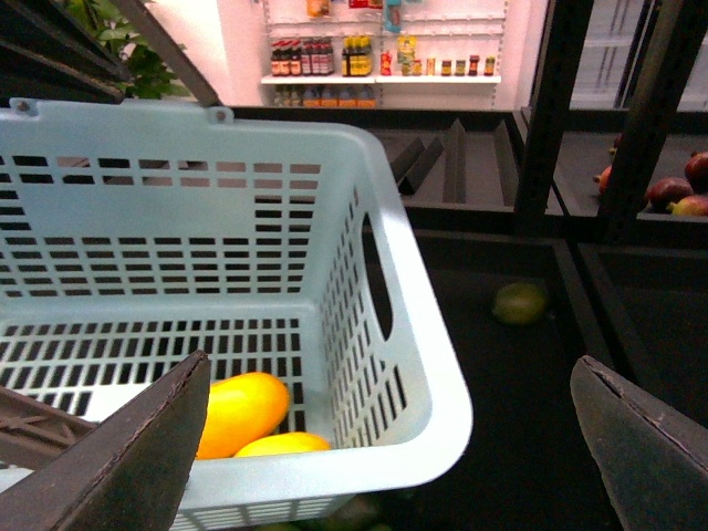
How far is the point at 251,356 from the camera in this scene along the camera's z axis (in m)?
0.414

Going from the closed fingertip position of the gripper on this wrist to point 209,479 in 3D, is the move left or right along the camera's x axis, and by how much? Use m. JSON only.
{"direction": "left", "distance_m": 0.058}

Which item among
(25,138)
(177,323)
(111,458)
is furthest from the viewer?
(177,323)

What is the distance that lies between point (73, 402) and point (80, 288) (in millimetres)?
105

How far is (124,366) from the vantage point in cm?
39.5

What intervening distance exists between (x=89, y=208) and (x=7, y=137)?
71 mm

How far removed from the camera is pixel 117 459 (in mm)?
67

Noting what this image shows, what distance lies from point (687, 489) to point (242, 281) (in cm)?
40.3

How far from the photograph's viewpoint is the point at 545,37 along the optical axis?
632mm

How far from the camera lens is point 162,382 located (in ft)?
0.280

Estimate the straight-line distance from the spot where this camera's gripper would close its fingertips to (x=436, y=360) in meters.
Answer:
0.110

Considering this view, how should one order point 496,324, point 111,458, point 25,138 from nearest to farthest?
1. point 111,458
2. point 25,138
3. point 496,324

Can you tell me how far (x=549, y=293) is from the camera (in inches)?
29.17

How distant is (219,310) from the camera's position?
44.3 cm

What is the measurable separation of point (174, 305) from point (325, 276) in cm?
15.5

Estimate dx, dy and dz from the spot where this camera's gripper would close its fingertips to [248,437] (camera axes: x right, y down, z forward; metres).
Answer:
(-0.087, 0.102, 0.228)

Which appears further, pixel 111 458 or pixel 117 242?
pixel 117 242

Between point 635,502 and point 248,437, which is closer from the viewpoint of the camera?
point 635,502

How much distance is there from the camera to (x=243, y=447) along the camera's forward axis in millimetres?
299

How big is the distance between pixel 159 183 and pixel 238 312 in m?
0.146

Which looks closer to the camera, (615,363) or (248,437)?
(248,437)

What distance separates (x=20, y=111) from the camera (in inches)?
12.04

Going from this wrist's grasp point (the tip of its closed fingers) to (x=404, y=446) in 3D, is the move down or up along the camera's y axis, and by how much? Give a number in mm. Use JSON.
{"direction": "down", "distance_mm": 44}

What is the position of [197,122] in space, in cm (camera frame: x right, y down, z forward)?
(-11.9, -11.2, 33.2)

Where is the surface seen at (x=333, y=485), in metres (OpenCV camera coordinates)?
(-0.007, 0.075, 0.154)

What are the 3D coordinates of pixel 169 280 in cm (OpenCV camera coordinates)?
(-17.9, 0.9, 42.7)
